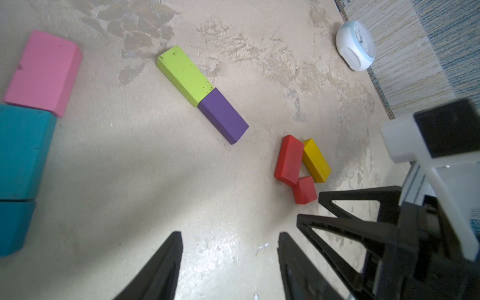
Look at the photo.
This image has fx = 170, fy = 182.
The real width of the purple block @ column 215, row 107 is roughly 1.2 inches.
The real width of the red block @ column 287, row 171 is roughly 1.4 inches.
The real width of the lime green block @ column 175, row 65 is roughly 1.3 inches.
Looking through the camera, the red block @ column 287, row 171 is about 8.9 inches away.
The vector from the red block @ column 287, row 171 to the lime green block @ column 175, row 65 has a length of 7.2 inches.
The longest visible dimension of the purple block @ column 215, row 107 is 2.3 inches.
